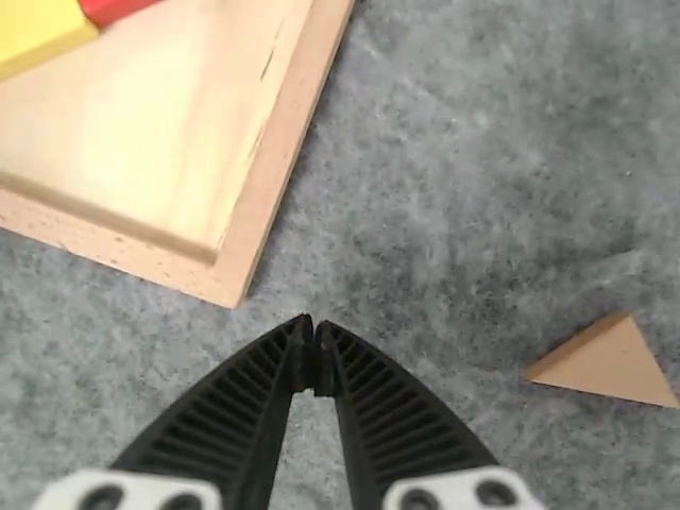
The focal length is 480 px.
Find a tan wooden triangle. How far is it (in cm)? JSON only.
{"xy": [606, 361], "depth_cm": 13.8}
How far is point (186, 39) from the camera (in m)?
0.134
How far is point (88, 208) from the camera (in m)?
0.135
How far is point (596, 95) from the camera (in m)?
0.139
